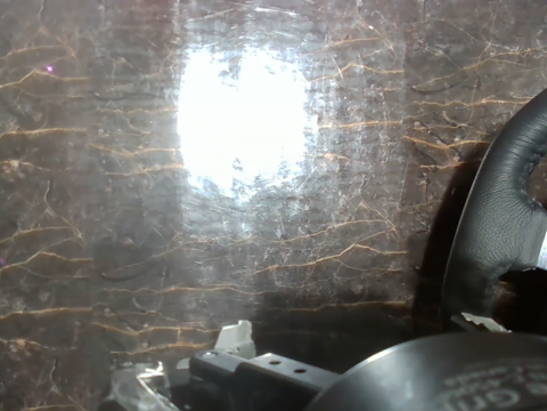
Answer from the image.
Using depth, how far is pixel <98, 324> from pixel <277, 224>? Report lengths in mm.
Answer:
169 millimeters.
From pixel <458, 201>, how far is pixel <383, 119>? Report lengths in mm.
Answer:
91 millimeters.
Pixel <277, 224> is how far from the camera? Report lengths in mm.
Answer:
425 millimeters.
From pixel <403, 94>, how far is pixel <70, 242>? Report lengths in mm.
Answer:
299 millimeters.
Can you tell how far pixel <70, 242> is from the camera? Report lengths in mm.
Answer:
420 millimeters.
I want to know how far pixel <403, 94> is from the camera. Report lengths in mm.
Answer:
425 millimeters.
